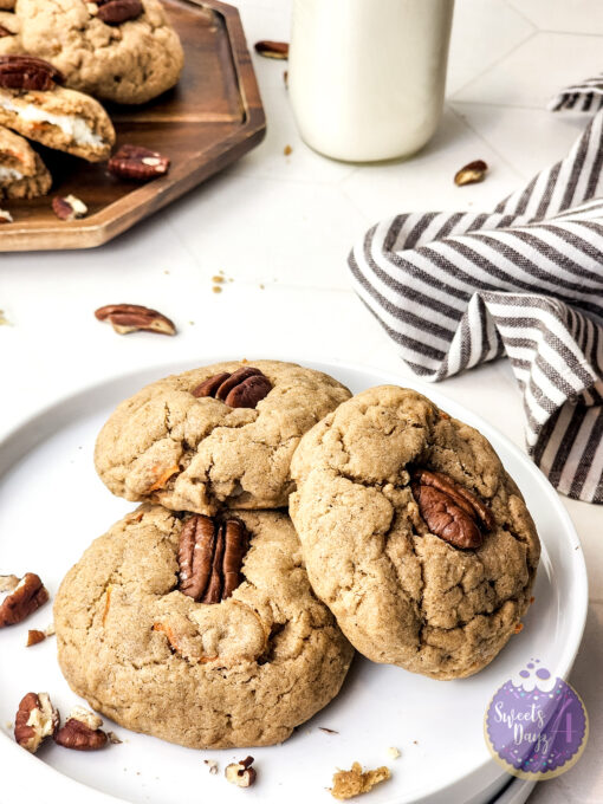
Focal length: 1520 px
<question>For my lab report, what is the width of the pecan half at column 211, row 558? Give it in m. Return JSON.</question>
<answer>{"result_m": 0.019}</answer>
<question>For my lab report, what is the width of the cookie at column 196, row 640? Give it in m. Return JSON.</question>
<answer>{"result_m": 0.087}</answer>
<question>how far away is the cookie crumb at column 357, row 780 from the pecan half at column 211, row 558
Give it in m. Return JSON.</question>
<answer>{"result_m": 0.077}</answer>
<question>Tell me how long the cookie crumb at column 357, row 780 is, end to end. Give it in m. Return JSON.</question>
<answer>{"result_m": 0.017}</answer>
